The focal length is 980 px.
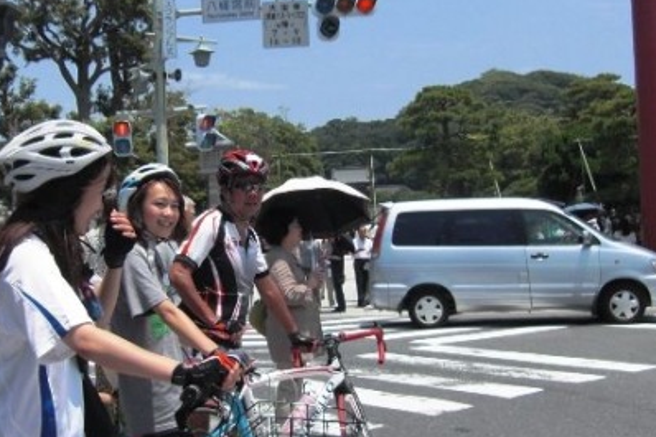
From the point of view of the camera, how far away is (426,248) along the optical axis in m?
14.7

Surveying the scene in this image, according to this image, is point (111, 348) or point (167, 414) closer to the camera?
point (111, 348)

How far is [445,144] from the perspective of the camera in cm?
6789

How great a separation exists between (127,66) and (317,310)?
29.5 metres

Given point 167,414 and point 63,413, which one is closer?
point 63,413

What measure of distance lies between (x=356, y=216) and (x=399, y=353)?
6076 mm

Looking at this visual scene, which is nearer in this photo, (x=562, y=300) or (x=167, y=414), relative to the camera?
(x=167, y=414)

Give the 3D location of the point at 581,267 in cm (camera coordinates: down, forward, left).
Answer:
(70, 1433, -361)

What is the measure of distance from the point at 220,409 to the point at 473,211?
11785 millimetres

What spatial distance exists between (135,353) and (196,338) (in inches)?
48.7

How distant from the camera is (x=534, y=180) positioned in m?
65.5

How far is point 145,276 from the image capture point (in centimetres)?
400

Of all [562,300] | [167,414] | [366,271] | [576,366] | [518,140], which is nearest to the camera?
[167,414]

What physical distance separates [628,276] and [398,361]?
15.1 ft

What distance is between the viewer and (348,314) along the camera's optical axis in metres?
17.8

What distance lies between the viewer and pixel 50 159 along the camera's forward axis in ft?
9.24

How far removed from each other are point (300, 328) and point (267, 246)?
1.66 feet

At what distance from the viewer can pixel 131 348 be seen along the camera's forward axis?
2.60m

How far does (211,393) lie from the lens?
266 centimetres

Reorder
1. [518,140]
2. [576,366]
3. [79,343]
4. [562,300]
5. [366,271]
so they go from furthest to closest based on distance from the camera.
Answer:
[518,140] → [366,271] → [562,300] → [576,366] → [79,343]

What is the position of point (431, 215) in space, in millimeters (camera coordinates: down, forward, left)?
(-52, 14819, -1536)

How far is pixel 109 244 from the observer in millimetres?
3726

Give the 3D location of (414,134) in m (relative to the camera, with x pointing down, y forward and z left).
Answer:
(-5.94, 69.41, -6.06)
